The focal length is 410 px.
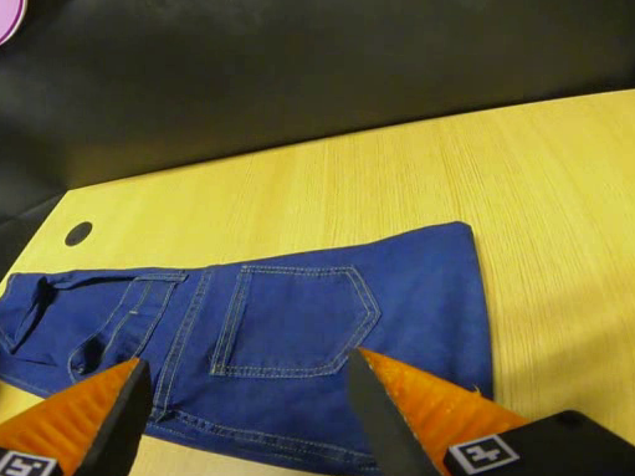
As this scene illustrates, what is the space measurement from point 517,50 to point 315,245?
36.2 cm

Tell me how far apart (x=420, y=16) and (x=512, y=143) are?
0.650 ft

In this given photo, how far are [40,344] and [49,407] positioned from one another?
1.304 ft

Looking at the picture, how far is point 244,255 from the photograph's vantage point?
0.427 m

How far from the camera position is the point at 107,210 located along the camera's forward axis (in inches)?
22.18

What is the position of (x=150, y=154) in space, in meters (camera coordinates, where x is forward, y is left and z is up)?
(0.549, 0.249, 0.140)

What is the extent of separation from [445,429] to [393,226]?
12.33 inches

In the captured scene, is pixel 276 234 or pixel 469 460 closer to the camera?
pixel 469 460

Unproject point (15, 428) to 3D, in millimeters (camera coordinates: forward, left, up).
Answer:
(80, 83, -69)

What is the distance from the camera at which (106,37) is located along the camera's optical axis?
38.8 cm

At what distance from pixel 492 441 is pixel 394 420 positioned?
0.033 meters

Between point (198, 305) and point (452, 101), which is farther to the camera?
point (452, 101)

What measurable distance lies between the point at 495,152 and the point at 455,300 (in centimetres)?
22.3

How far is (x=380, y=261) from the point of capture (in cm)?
36.2

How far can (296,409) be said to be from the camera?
0.923 ft

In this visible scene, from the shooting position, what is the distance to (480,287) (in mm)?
317

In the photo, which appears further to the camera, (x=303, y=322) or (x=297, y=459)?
(x=303, y=322)

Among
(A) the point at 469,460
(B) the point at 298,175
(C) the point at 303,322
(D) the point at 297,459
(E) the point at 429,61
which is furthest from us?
(B) the point at 298,175

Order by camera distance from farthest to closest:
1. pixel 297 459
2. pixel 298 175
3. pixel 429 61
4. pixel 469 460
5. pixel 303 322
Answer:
1. pixel 298 175
2. pixel 429 61
3. pixel 303 322
4. pixel 297 459
5. pixel 469 460

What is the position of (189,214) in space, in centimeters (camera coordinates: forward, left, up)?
(50.2, 16.7, 3.4)

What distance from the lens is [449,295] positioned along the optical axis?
0.321 meters

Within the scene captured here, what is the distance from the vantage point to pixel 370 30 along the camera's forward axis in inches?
15.27

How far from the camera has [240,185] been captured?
516 mm
